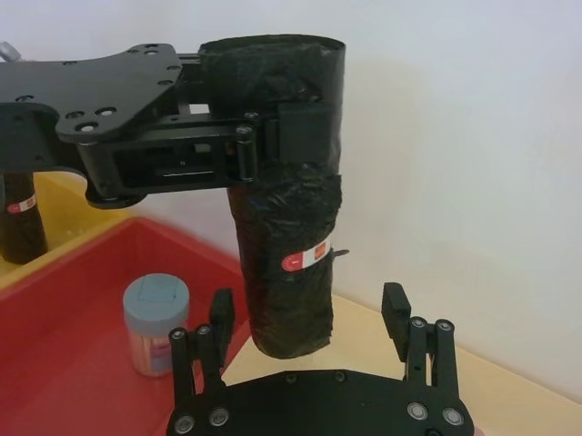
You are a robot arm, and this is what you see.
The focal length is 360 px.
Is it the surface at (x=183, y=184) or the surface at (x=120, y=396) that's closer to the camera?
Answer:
The closer one is the surface at (x=183, y=184).
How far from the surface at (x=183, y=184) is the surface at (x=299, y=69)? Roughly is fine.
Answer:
Looks like 55 millimeters.
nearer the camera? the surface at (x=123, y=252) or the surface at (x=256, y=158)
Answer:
I'd say the surface at (x=256, y=158).
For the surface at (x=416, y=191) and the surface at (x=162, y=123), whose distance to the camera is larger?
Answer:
The surface at (x=416, y=191), it's more distant.
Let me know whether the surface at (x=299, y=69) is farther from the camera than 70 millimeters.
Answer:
Yes
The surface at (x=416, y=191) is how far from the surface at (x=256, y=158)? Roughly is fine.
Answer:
They're about 176 millimeters apart.
